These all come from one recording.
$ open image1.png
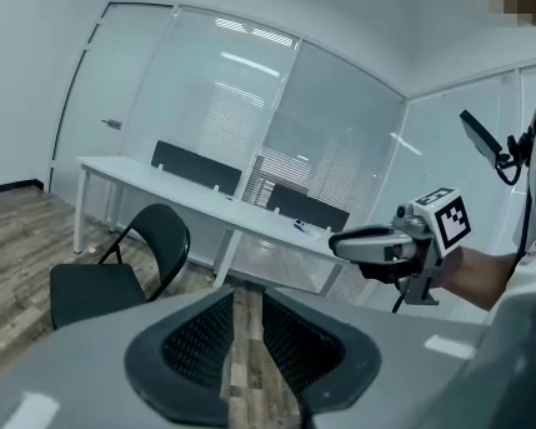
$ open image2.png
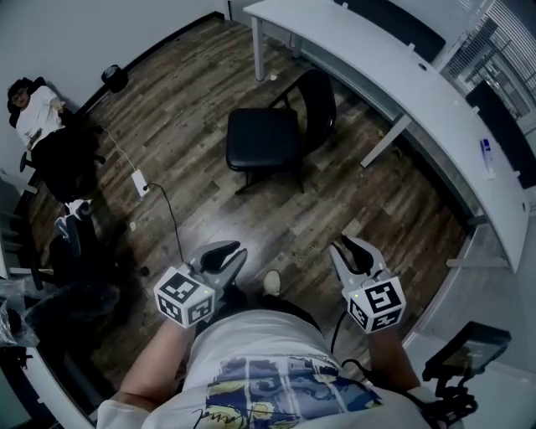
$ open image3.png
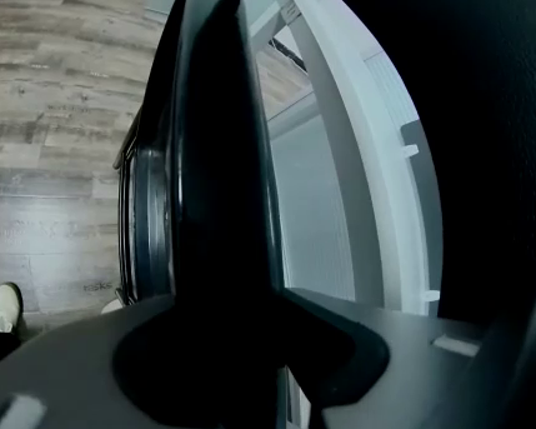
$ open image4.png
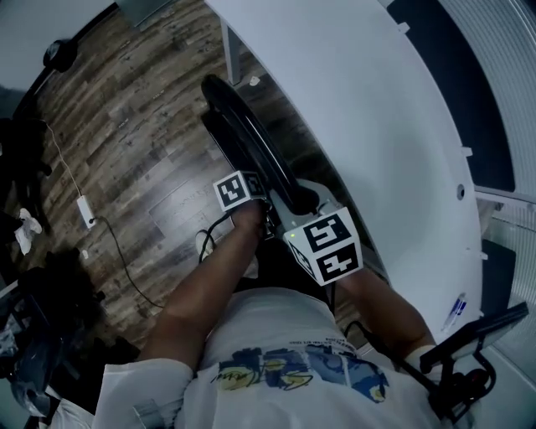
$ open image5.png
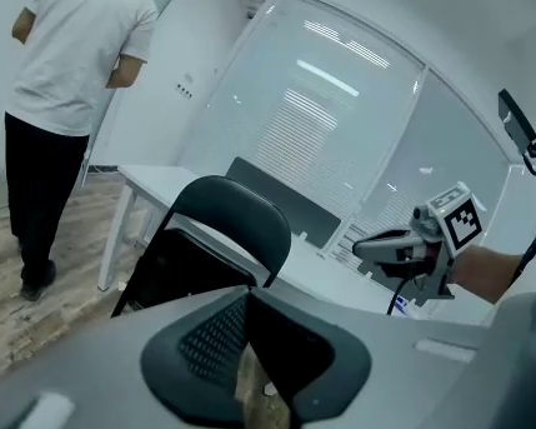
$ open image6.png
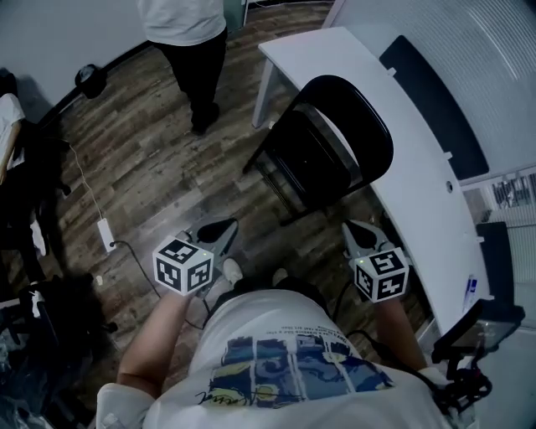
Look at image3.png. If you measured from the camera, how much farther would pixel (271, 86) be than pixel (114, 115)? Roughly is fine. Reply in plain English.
Around 0.7 m, I think.
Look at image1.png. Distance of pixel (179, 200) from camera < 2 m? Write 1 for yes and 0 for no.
1
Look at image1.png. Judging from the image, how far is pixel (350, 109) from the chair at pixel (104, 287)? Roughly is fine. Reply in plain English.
I'd say 2.2 m.
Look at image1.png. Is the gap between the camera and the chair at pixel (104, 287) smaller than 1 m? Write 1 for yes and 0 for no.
1
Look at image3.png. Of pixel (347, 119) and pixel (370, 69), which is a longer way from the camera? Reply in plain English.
Pixel (370, 69) is further away.
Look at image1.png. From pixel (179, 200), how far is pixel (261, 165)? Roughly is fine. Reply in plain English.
About 0.8 m apart.
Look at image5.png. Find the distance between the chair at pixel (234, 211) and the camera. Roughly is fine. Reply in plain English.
Around 0.6 m.
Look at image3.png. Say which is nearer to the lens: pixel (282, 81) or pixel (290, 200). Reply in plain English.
The closer one is pixel (290, 200).
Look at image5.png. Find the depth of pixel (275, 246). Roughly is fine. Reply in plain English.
I'd estimate 0.6 m.
